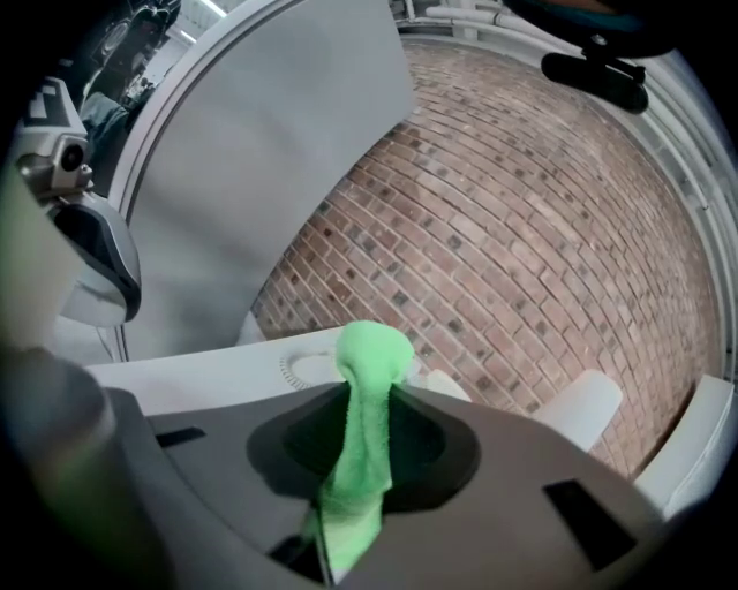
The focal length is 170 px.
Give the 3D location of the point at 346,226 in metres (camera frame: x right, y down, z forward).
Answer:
(-0.089, -0.245, 0.597)

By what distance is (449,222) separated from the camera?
1.574 ft

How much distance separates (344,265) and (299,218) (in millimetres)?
230

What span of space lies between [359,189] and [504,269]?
555 mm

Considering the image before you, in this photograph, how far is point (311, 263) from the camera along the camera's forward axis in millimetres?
644

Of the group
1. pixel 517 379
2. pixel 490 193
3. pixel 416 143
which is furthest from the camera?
pixel 416 143

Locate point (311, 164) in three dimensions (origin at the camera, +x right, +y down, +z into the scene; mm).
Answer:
(-173, -381, 423)

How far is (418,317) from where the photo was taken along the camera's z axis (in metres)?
0.505

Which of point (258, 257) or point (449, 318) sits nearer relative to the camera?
point (449, 318)

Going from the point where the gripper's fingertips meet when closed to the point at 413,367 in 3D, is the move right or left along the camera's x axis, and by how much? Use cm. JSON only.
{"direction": "right", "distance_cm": 12.5}

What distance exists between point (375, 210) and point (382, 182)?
11.3cm

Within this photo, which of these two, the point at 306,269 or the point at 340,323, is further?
the point at 306,269

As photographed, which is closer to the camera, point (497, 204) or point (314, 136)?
point (314, 136)

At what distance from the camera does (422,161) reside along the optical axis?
1.671ft

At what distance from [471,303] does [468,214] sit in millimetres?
268

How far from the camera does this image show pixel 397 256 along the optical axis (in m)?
0.532

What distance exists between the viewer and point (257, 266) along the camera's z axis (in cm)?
56.5

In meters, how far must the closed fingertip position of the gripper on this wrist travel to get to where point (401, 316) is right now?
0.426

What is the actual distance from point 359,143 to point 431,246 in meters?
0.416

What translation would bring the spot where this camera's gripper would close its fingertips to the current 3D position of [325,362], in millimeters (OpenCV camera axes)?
(-84, 83, 223)

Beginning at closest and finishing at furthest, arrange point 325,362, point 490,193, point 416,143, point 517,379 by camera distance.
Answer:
point 325,362
point 517,379
point 490,193
point 416,143

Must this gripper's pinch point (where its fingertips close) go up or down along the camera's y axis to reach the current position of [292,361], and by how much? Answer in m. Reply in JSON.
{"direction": "down", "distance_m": 0.061}

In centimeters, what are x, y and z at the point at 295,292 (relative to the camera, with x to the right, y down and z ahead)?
(-30.4, -1.0, 66.7)

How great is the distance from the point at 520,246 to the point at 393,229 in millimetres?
393

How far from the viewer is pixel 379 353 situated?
10.0cm

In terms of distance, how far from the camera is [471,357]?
1.469ft

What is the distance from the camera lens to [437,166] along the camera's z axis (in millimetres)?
492
